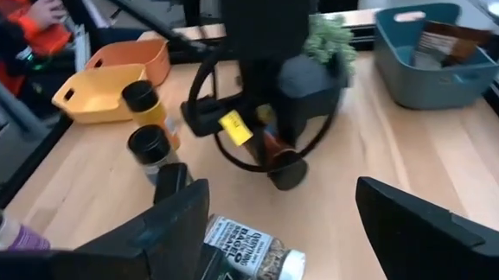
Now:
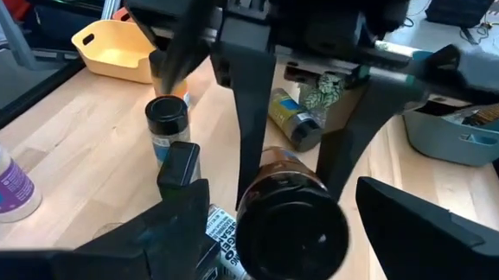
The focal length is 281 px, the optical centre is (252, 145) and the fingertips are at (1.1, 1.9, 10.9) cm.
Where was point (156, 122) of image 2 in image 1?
[141, 153]
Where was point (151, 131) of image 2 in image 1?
[140, 163]
